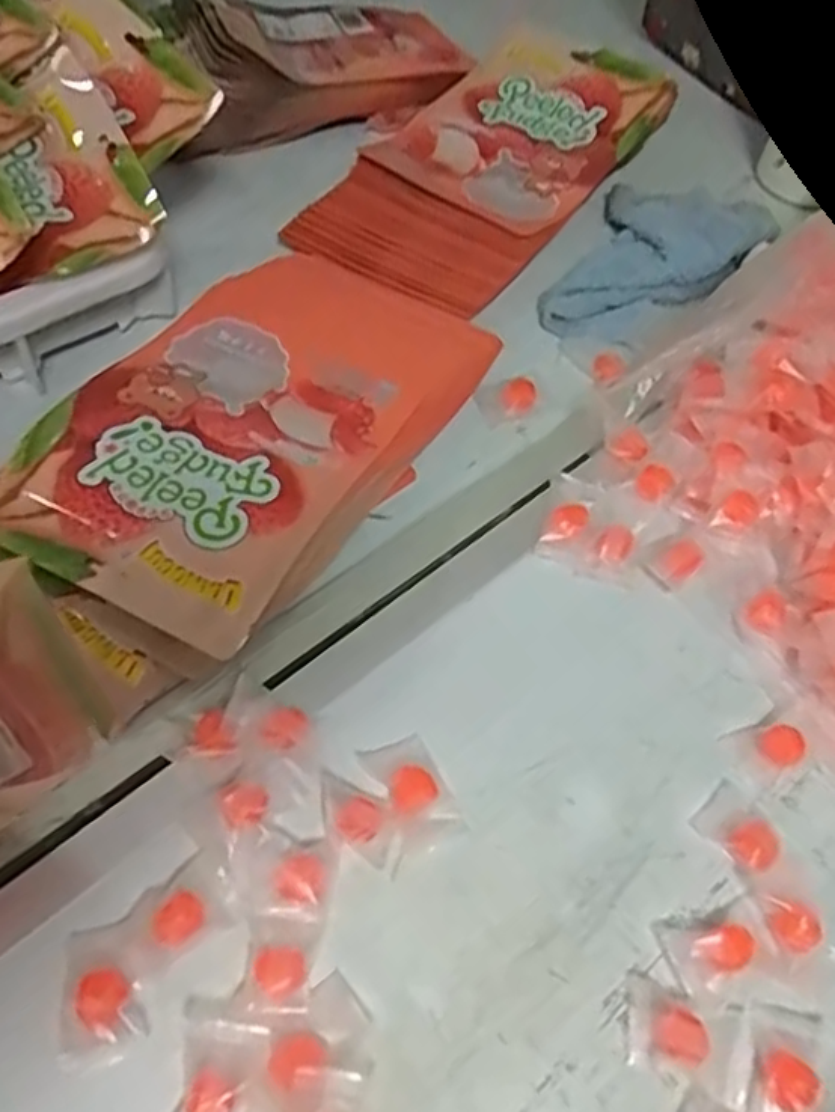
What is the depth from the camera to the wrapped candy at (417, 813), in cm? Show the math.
Edge pixels: (357, 752), (394, 874)
Real size across the view: about 5.9 cm
Size in pixels = sqrt((394 - 357)^2 + (874 - 752)^2) = 127 px
Focal length: about 860 px
Depth = focal length * real size / size in pixels = 860 * 5.9 / 127 = 40.0 cm
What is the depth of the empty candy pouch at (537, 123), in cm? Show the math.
Edge pixels: (361, 153), (675, 86)
Real size across the view: about 25.1 cm
Size in pixels = sqrt((675 - 361)^2 + (153 - 86)^2) = 321 px
Depth = focal length * real size / size in pixels = 860 * 25.1 / 321 = 67.2 cm
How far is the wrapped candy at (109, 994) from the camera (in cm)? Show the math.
Edge pixels: (104, 925), (104, 1063)
Real size across the view: about 5.4 cm
Size in pixels = 1063 - 925 = 138 px
Depth = focal length * real size / size in pixels = 860 * 5.4 / 138 = 33.7 cm
